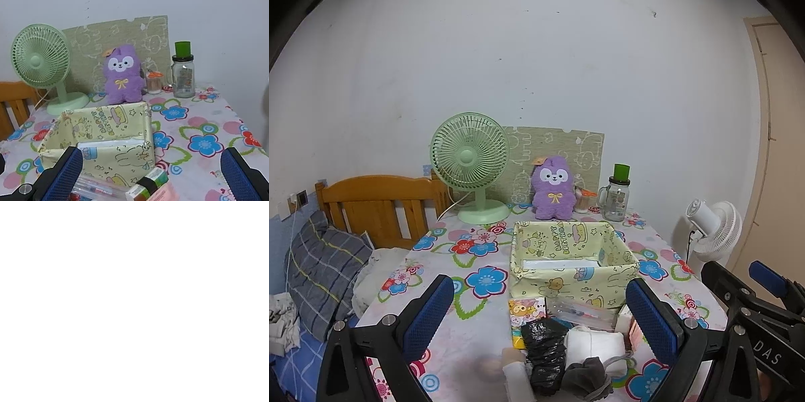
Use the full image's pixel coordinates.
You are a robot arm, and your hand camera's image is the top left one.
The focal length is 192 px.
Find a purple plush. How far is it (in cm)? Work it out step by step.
Pixel: (122, 74)
Edges: (104, 76), (140, 72)
Span in the image = √((140 − 104)² + (76 − 72)²) = 36 px
Real span ≈ 13.0 cm
Distance from the camera = focal length × real span / span in the image = 192 × 13.0 / 36 = 69.3 cm
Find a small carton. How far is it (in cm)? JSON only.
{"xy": [147, 187], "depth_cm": 25.8}
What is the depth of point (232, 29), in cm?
69.3
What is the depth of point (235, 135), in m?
0.420
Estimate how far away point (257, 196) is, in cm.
6.5
